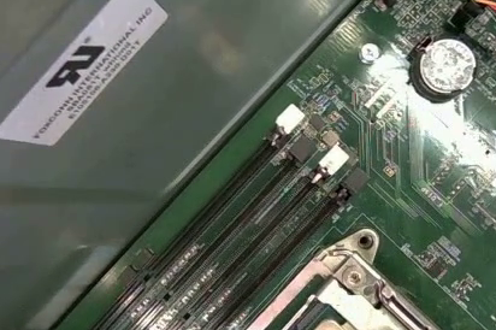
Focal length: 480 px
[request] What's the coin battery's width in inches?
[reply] 0.9
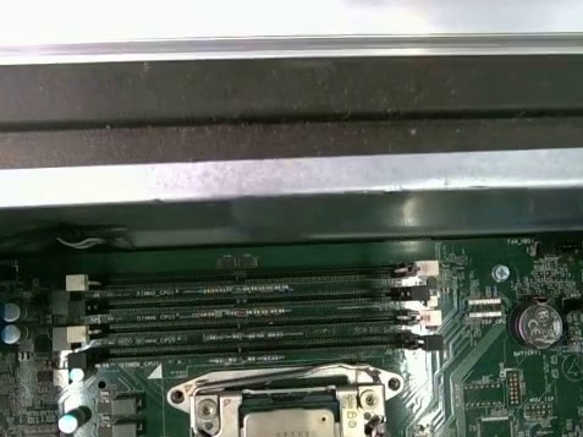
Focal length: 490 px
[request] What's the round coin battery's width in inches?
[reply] 0.9
